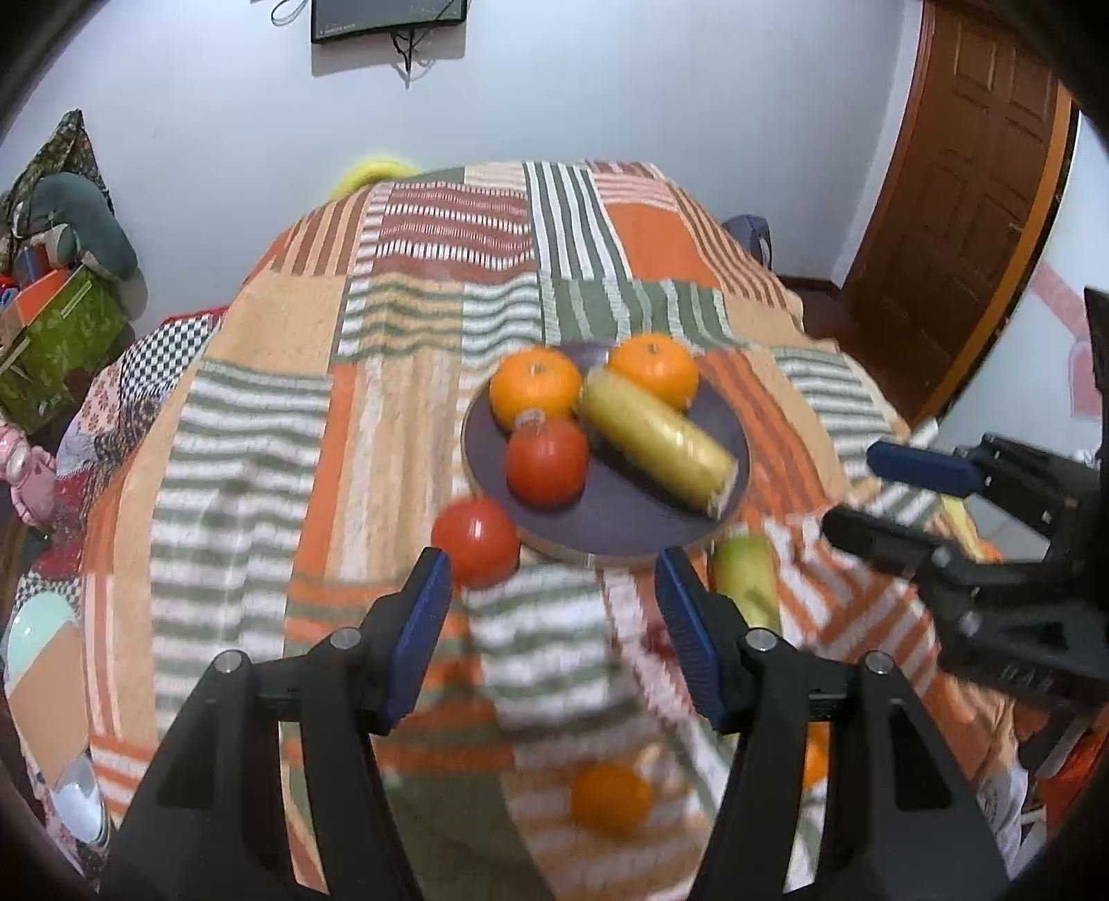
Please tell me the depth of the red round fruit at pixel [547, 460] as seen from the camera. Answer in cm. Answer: Measured from the camera, the red round fruit at pixel [547, 460] is 23.0 cm away.
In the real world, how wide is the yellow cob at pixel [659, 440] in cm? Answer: Width-wise, the yellow cob at pixel [659, 440] comes in at 4.1 cm.
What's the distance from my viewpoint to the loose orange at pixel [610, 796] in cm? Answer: The distance from the camera to the loose orange at pixel [610, 796] is 12.6 cm.
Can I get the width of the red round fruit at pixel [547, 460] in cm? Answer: The red round fruit at pixel [547, 460] has a width of 4.7 cm.
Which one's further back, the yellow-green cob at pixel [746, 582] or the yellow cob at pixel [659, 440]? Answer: From the camera's viewpoint, the farther of the yellow-green cob at pixel [746, 582] and the yellow cob at pixel [659, 440] is the yellow cob.
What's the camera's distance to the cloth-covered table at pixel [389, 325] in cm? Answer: The z-distance from the camera to the cloth-covered table at pixel [389, 325] is 33.9 cm.
